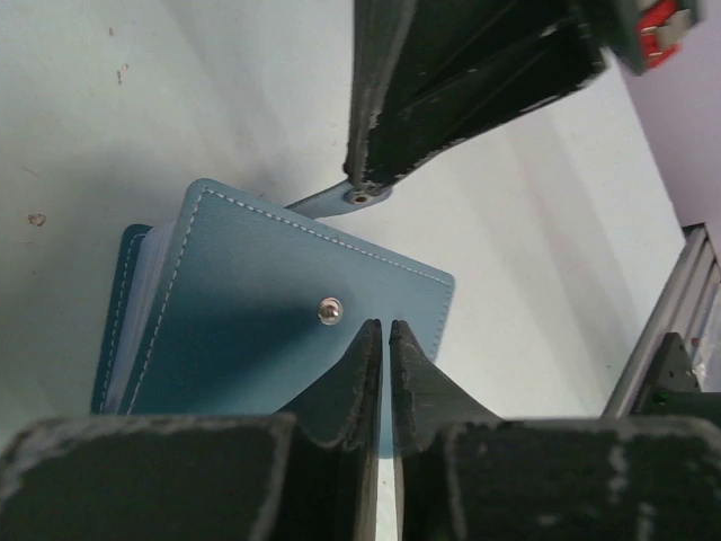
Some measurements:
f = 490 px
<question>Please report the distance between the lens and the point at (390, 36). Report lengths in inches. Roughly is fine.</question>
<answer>4 inches.</answer>
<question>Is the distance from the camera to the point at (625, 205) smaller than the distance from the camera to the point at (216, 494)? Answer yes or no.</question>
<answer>No.</answer>
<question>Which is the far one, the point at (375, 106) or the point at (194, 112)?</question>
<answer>The point at (194, 112).</answer>
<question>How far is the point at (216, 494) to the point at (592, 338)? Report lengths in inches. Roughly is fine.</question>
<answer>14 inches.</answer>
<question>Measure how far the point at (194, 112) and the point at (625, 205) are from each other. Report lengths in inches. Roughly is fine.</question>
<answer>15 inches.</answer>
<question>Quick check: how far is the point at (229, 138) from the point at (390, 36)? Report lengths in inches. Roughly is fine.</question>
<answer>4 inches.</answer>
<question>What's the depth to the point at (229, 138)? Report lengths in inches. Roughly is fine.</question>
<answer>7 inches.</answer>
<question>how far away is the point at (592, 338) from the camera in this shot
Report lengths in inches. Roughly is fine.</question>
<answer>13 inches.</answer>
